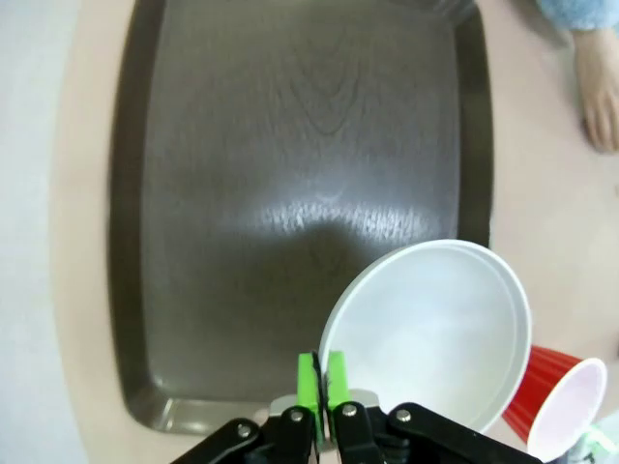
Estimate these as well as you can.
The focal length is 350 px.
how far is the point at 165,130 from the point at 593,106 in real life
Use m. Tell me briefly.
About 0.424 meters.
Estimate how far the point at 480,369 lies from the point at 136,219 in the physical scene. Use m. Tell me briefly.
About 0.235 meters.
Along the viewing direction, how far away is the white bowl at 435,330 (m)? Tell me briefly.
The camera is 0.162 meters from the white bowl at 435,330.
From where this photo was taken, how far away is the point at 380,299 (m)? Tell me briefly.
I'd estimate 0.153 meters.
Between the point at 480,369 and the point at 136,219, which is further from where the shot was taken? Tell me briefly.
It's the point at 136,219.
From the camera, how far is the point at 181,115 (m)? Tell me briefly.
The point at 181,115 sits about 0.226 meters away.
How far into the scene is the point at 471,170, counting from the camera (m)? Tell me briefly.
About 0.262 meters from the camera.
